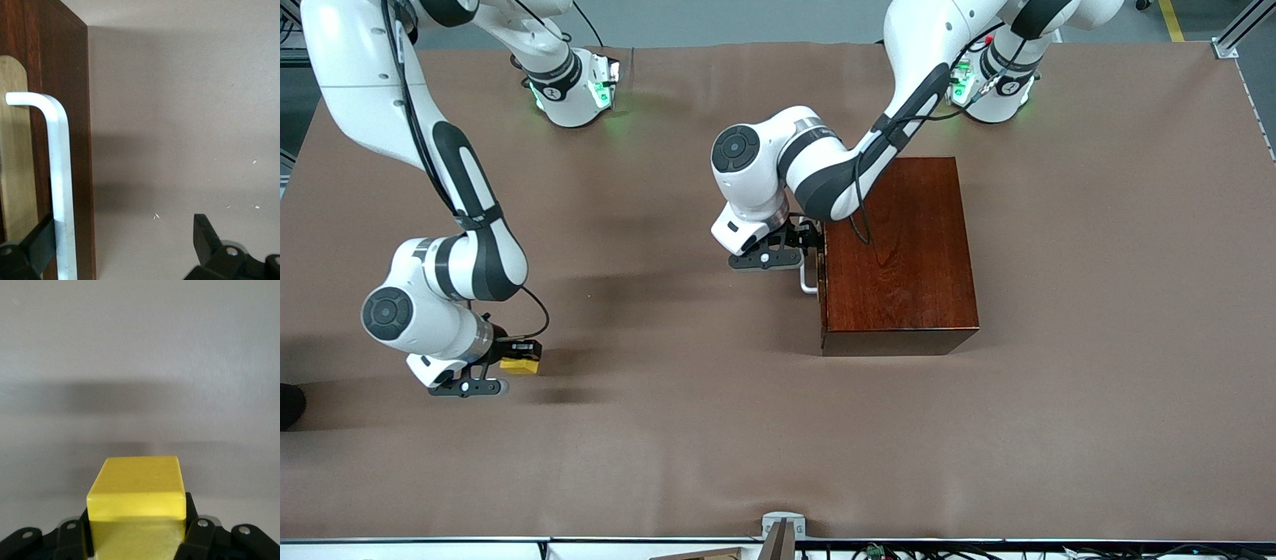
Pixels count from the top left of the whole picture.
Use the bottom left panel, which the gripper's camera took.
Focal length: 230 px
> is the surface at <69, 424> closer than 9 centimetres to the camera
No
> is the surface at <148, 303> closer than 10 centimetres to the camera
No
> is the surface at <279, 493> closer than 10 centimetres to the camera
No
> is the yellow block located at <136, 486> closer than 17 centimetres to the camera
Yes
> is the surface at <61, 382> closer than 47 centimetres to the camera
Yes
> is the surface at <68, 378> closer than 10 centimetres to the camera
No
